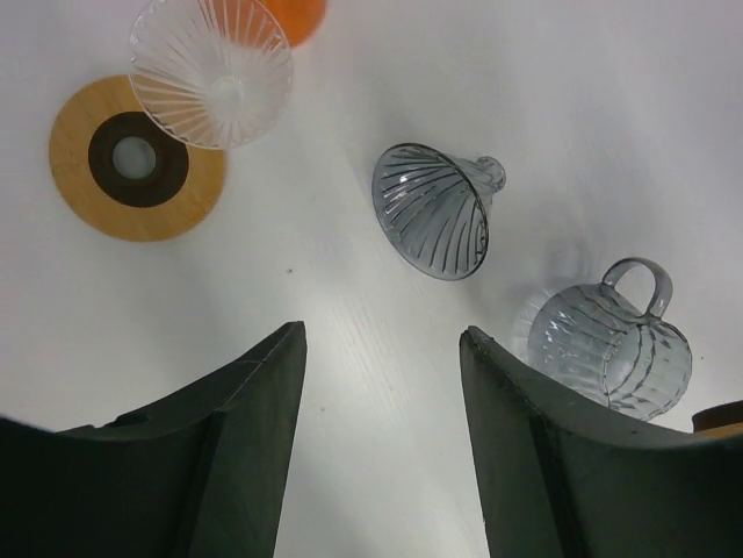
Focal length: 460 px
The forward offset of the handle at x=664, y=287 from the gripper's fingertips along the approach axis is 0.137 m.
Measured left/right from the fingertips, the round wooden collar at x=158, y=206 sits 0.167 m left.
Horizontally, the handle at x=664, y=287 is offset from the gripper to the right.
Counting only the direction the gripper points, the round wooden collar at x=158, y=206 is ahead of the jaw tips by 0.177 m.
